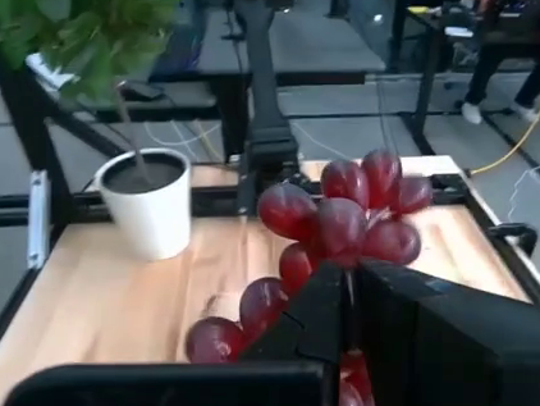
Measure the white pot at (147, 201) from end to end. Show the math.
Actual span ≈ 17.0 cm
Opposite edges: (143, 149), (143, 255)
Span in the image = 255 - 149 = 106 px
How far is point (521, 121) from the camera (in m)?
3.335
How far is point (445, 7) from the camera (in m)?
2.670
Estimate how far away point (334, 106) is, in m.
3.420
